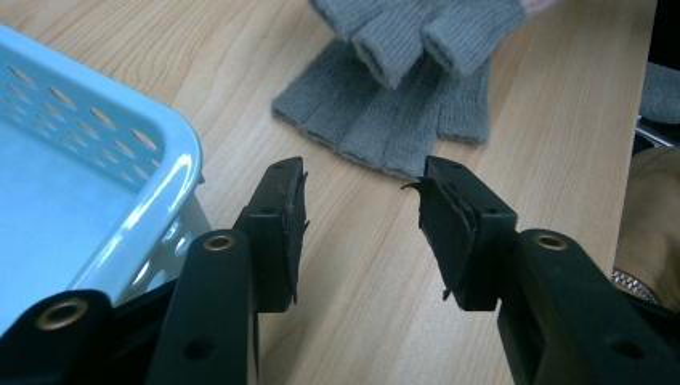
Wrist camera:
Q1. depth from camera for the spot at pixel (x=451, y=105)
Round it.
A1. The depth is 8 in.

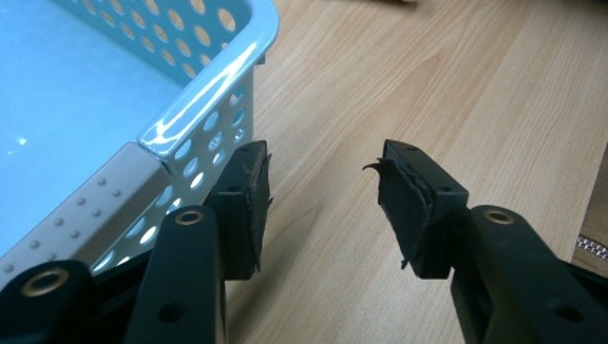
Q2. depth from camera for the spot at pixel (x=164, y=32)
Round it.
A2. The depth is 6 in.

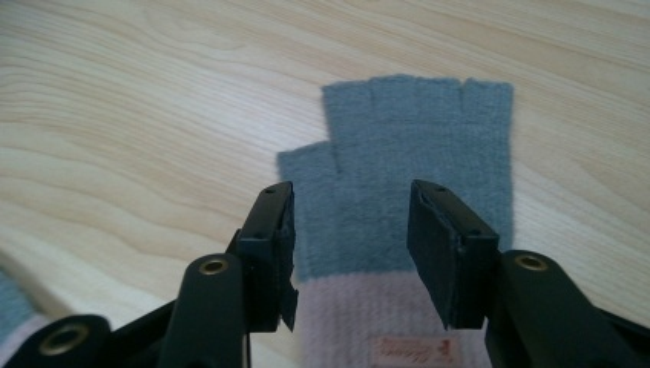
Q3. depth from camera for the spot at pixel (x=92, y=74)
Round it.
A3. The depth is 8 in.

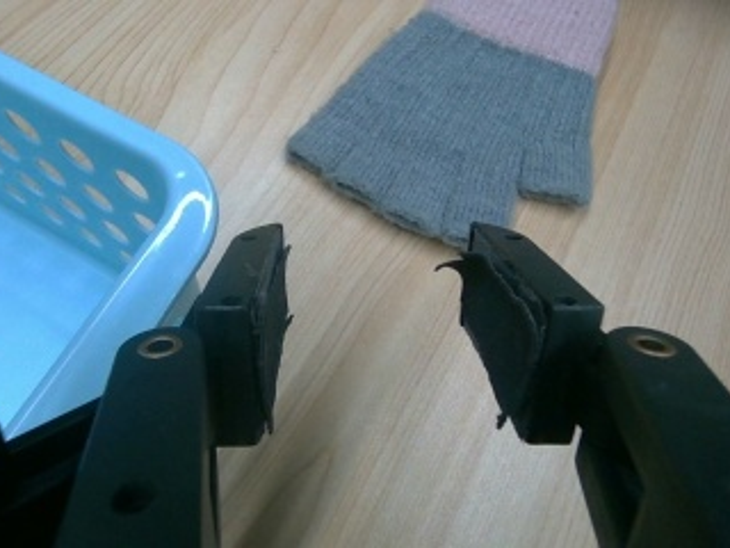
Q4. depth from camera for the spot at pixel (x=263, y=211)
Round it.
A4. The depth is 7 in.

